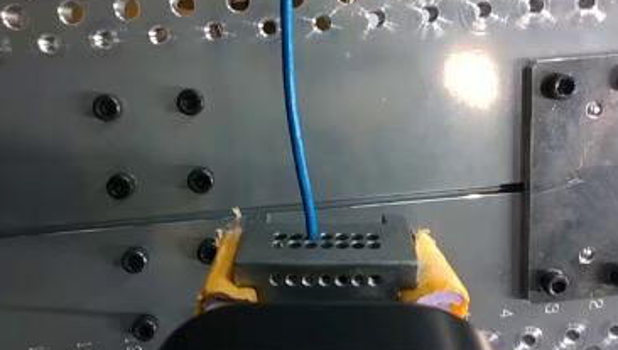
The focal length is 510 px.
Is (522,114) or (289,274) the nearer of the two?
(289,274)

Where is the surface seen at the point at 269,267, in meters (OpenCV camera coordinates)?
(-0.009, 0.020, 0.111)

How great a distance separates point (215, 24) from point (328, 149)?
6.3cm

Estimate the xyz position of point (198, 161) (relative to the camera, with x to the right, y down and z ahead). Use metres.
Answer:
(-0.043, -0.005, 0.199)

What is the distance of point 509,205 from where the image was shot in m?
0.21

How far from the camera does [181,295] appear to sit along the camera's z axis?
211mm

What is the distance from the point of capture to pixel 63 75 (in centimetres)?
19.0

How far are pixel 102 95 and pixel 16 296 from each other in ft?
0.30

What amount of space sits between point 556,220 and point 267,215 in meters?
0.12

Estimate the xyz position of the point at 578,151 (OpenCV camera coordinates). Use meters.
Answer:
(0.106, -0.009, 0.199)

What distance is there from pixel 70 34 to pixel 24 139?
4.4 centimetres

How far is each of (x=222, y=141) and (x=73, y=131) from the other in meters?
0.06

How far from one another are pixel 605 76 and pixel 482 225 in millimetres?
73

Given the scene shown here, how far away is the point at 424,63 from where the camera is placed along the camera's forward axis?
19.4cm

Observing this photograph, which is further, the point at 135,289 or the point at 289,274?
the point at 135,289

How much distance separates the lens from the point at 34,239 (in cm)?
20.4

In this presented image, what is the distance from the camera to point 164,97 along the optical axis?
193 mm

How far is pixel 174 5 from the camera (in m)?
0.19

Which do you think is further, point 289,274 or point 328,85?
point 328,85

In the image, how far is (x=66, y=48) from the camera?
0.19 m

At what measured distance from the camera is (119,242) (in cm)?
20.6
